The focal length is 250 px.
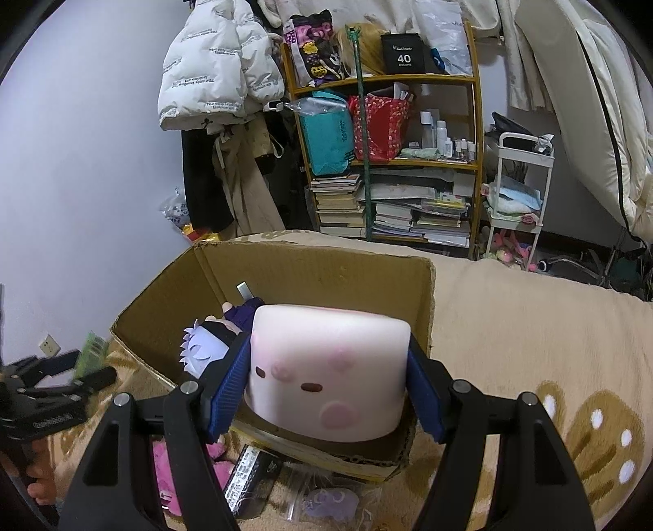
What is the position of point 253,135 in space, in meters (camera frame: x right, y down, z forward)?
(-0.301, -0.562, 0.909)

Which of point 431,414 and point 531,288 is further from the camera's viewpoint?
point 531,288

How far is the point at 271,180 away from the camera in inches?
41.19

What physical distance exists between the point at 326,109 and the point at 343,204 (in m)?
0.396

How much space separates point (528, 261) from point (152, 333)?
1030 mm

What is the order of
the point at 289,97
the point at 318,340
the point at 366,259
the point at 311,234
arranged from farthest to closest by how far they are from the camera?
1. the point at 289,97
2. the point at 311,234
3. the point at 366,259
4. the point at 318,340

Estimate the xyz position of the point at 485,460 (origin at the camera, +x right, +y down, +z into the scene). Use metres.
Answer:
(0.133, 0.159, 0.133)

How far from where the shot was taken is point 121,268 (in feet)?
2.836

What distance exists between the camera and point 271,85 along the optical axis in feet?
2.316

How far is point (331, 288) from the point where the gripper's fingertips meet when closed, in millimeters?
99

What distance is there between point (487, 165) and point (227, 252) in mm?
929

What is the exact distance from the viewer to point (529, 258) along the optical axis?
679 millimetres

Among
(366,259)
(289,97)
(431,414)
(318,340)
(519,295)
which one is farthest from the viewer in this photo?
(289,97)

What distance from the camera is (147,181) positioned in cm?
89.0

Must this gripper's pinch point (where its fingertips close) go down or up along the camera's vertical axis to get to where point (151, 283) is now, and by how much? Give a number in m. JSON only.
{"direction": "up", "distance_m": 0.024}

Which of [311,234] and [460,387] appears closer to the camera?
[460,387]

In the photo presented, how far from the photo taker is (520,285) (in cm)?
28.1

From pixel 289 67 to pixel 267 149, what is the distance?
0.367 m

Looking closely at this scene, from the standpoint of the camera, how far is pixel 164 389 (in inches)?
9.30

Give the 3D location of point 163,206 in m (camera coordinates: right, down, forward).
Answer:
(-0.747, -0.295, 0.958)

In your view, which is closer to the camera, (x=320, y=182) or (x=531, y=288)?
(x=531, y=288)

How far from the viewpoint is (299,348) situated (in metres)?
0.090

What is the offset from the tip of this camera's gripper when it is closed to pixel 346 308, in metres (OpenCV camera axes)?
(0.018, -0.002, 0.105)

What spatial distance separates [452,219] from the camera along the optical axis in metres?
0.912

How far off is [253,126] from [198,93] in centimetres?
37.7

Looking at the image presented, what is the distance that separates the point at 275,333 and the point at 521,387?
9.64 inches

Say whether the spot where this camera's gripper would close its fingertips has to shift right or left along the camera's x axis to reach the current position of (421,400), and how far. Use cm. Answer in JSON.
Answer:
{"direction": "right", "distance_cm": 3.3}
